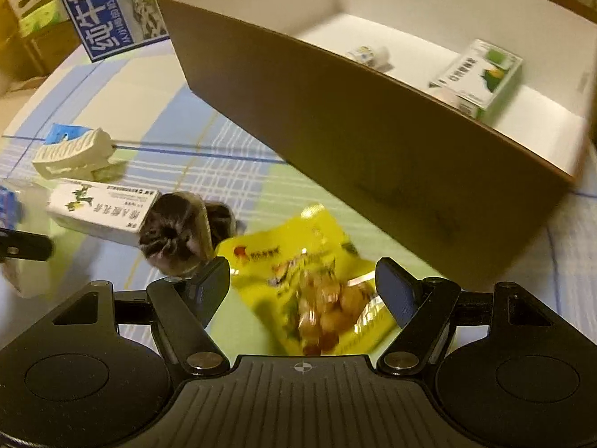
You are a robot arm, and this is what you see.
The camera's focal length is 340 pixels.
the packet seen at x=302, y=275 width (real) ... 7.0 centimeters
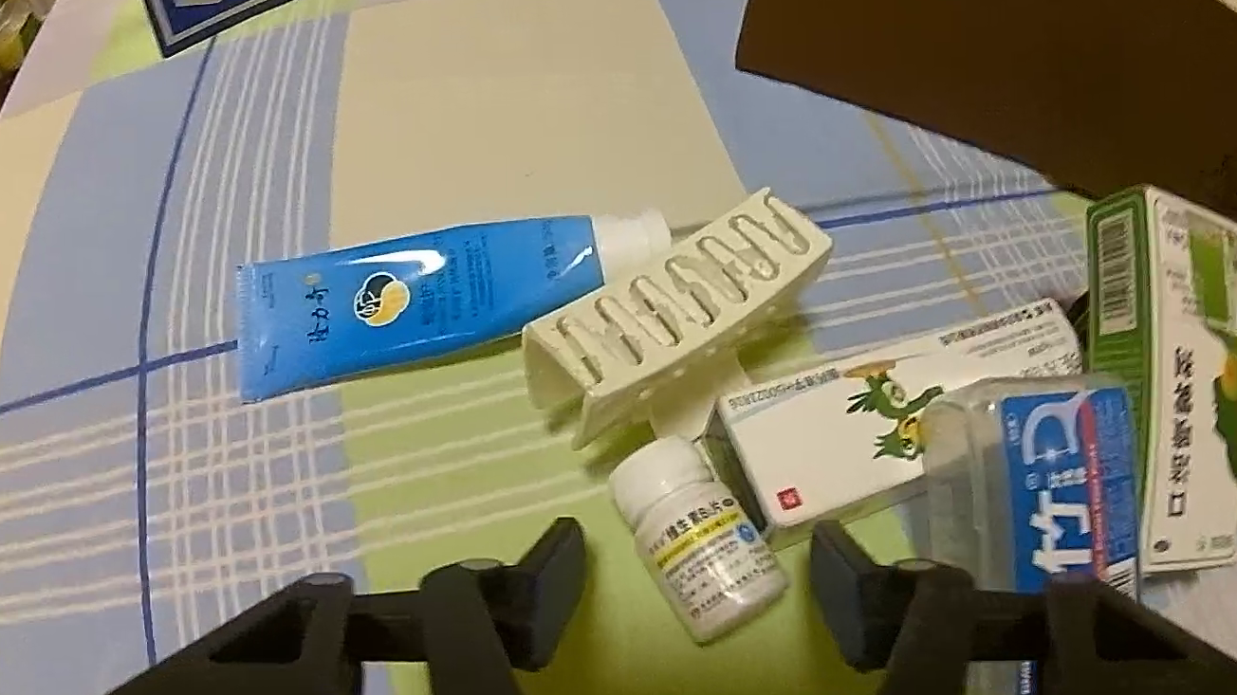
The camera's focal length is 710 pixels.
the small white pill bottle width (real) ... 2.7 centimeters
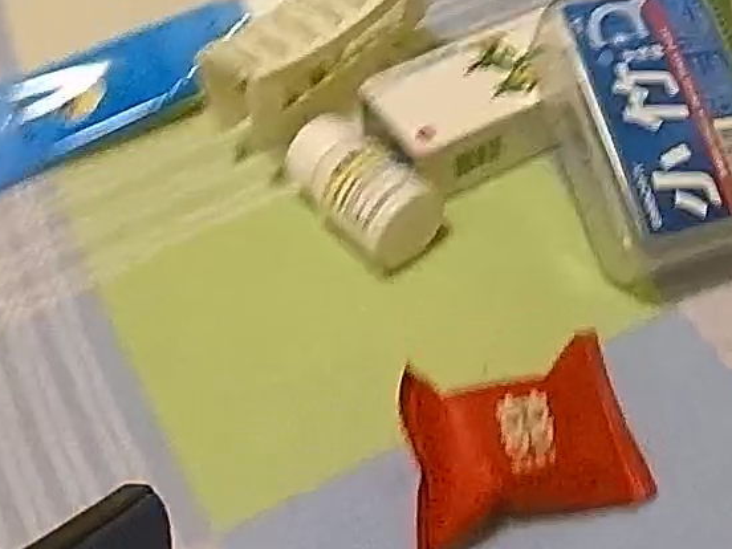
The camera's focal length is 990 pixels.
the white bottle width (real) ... 2.7 centimeters
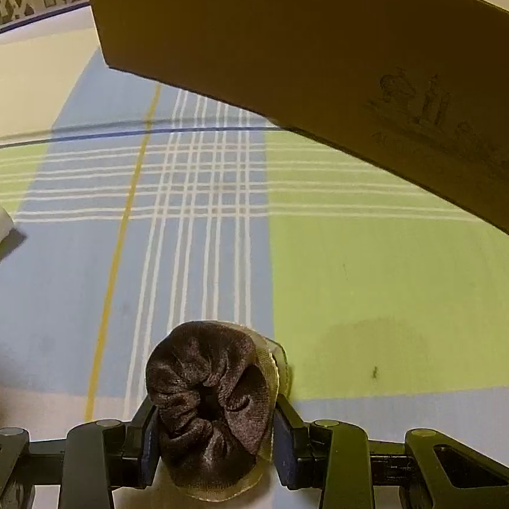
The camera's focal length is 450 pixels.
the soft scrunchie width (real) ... 3.2 centimeters
